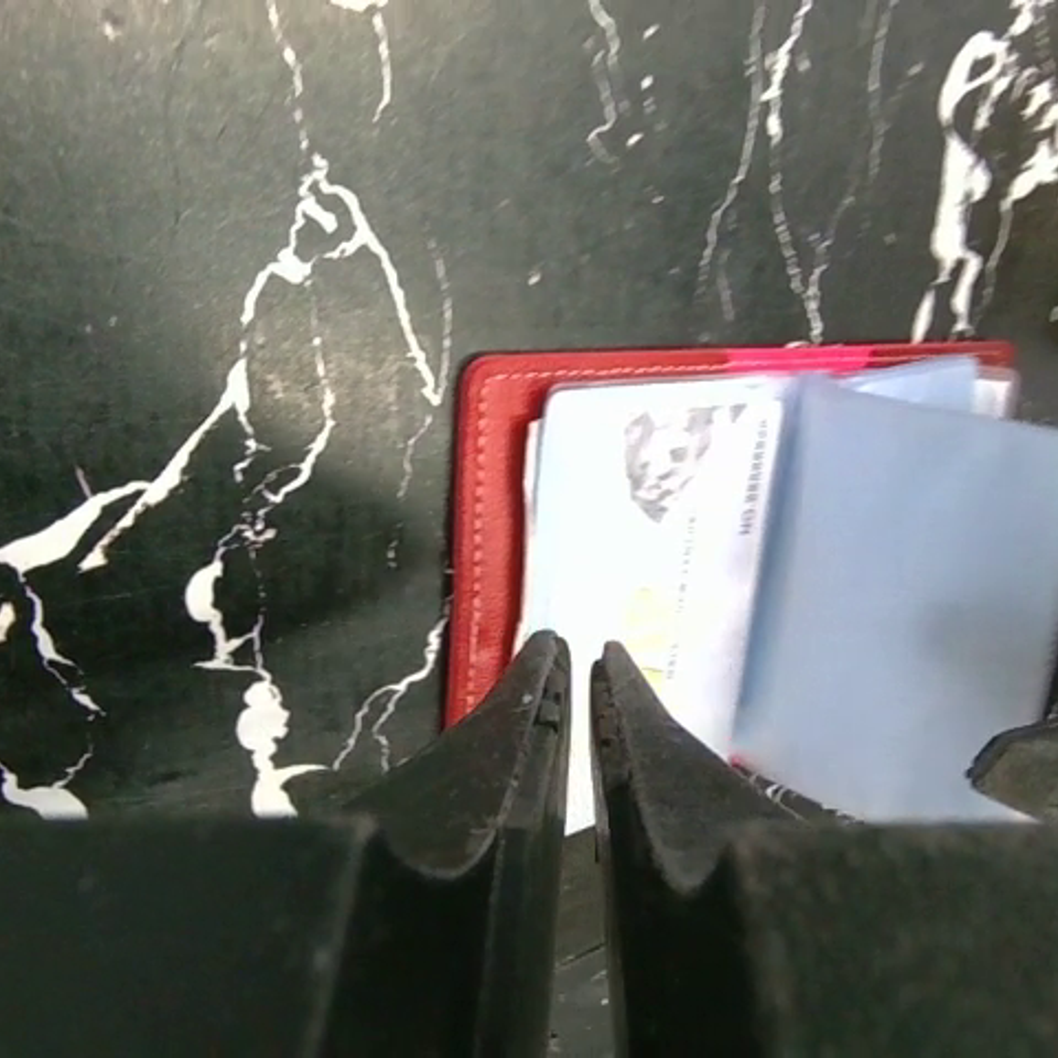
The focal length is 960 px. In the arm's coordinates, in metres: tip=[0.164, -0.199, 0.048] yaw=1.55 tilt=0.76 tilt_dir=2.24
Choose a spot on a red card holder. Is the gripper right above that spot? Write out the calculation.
Red card holder: pixel (508, 380)
Where the gripper would land: (476, 580)
Error right in the picture ≈ 0.008 m
Error up in the picture ≈ 0.036 m
Picture right, in the arm's axes = (cos(yaw), sin(yaw)) = (cos(1.55), sin(1.55)) = (0.021, 1.000)
Picture up, in the arm's axes = (-sin(yaw), cos(yaw)) = (-1.000, 0.021)
Move = error right · picture right + error up · picture up = 0.008 · (0.021, 1.000) + 0.036 · (-1.000, 0.021) = (-0.036, 0.009) m
Goal = tip + move = (0.164, -0.199) + (-0.036, 0.009) = (0.128, -0.190) m
Length of the move = √((-0.036)² + 0.009²) = 0.037 m
Lined up (within 0.02 m)? 0.037 ≥ 0.02, so no
